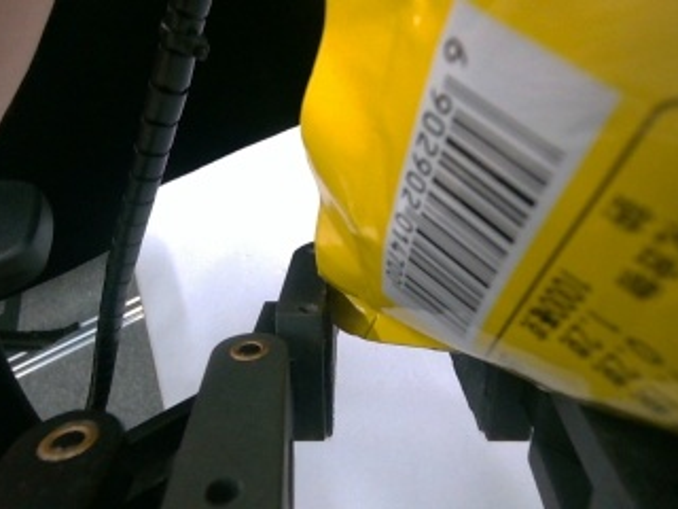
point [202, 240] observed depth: 32.2 cm.
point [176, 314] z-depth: 28.2 cm.
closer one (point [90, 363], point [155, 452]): Point [155, 452].
